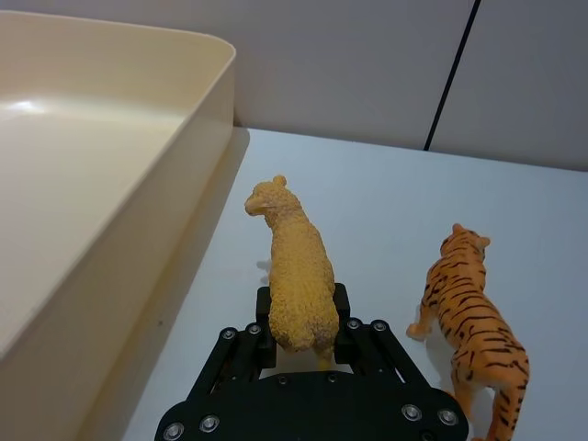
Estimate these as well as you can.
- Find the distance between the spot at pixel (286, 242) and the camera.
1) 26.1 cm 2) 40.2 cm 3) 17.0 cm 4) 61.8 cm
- 3
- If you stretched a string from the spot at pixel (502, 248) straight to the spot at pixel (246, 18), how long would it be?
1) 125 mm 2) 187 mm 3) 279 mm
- 3
